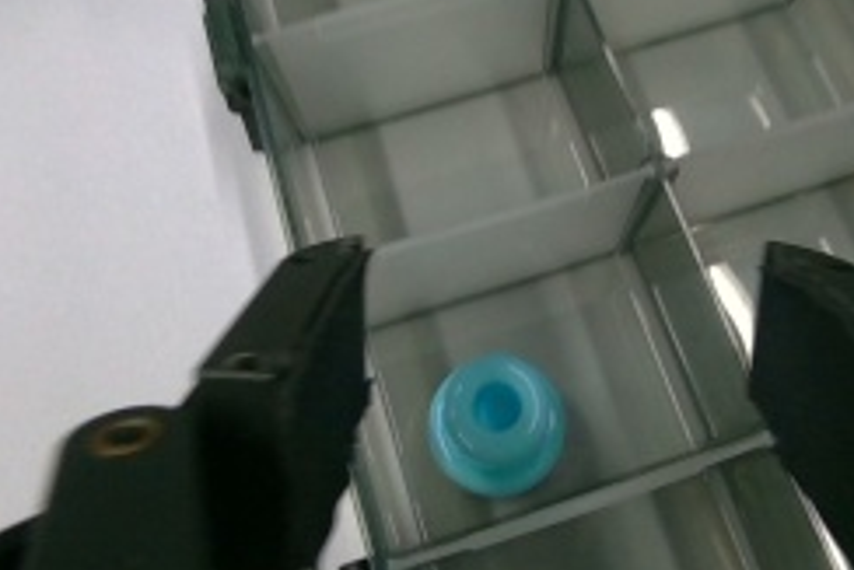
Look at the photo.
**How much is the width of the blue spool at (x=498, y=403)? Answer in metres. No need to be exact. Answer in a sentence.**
To fit around the blue spool at (x=498, y=403), the fingers should spread 0.02 m.

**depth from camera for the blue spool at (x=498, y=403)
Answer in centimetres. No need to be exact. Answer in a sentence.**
The z-distance from the camera to the blue spool at (x=498, y=403) is 13 cm.

